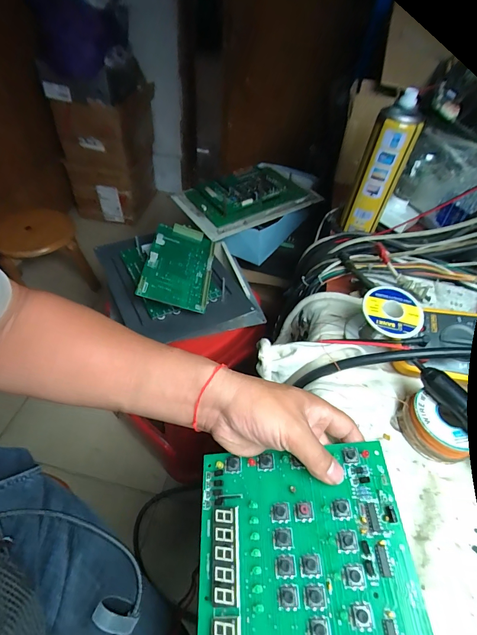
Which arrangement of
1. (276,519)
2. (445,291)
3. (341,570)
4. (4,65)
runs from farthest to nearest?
(4,65), (445,291), (276,519), (341,570)

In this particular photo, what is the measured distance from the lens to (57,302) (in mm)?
306

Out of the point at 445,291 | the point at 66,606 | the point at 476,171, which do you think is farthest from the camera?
the point at 476,171

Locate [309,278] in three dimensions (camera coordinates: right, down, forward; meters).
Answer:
(0.116, -0.063, 0.546)

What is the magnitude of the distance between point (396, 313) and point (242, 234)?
17.10 inches

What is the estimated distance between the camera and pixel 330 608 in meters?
0.236

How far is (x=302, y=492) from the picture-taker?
285 mm

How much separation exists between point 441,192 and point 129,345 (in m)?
0.599

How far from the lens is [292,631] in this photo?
234 mm

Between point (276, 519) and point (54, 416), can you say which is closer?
point (276, 519)

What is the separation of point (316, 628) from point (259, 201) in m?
0.714

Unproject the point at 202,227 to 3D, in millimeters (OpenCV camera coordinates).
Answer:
(-79, -199, 744)

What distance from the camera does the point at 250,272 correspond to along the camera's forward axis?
87.1 centimetres

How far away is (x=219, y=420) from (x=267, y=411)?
0.044 m

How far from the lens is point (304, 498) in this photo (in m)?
0.282

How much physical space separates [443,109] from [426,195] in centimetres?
13.4

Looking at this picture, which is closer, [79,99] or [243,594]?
[243,594]

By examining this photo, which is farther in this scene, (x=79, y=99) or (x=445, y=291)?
(x=79, y=99)

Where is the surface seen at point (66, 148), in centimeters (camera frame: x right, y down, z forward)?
(-67.0, -65.9, 130.9)

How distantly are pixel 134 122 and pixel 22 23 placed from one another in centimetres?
40.1

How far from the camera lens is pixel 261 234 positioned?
0.735 meters

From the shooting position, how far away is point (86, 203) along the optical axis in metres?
1.511

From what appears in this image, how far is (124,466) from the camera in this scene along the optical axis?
0.928m
